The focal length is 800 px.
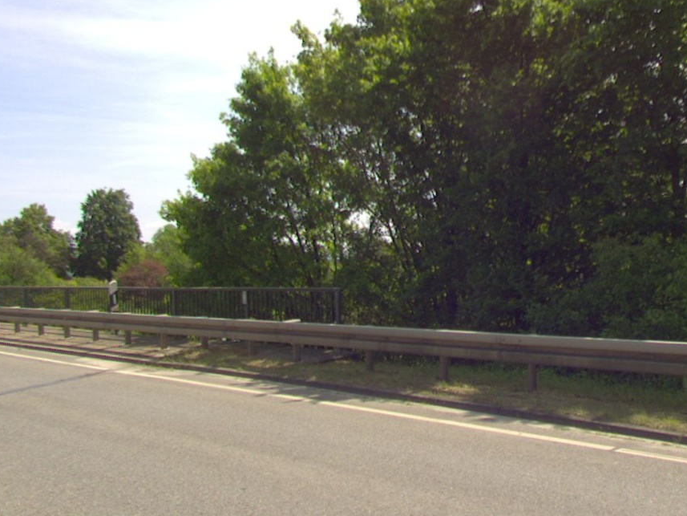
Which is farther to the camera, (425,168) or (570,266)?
(425,168)

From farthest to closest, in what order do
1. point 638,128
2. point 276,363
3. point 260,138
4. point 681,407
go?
point 260,138
point 276,363
point 638,128
point 681,407

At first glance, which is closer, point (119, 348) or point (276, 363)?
point (276, 363)

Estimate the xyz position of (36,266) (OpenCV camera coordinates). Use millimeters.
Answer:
(-29773, 806, 82029)

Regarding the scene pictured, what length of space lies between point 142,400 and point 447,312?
841cm

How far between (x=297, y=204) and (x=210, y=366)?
5.14 meters

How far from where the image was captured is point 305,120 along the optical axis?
1859 centimetres

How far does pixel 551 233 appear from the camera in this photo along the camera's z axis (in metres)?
13.3

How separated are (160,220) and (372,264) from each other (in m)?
5.83

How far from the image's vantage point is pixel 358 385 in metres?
11.1

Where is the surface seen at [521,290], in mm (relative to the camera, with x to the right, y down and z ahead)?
(2995, 525, 13195)

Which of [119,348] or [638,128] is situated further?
[119,348]

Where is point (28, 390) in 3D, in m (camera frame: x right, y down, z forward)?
(-4.75, 1.96, 12.74)

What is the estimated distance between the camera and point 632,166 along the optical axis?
11892mm

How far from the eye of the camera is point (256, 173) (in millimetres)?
18201

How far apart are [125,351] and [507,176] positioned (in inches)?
372

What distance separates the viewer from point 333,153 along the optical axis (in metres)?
19.7

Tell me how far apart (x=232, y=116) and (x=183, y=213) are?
8.99 ft

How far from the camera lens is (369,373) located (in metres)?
10.8

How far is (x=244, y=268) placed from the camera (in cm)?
1847

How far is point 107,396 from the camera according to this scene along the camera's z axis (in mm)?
11777

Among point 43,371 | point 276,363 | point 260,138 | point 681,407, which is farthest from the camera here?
point 260,138

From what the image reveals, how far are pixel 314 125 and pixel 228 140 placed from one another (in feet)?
15.1
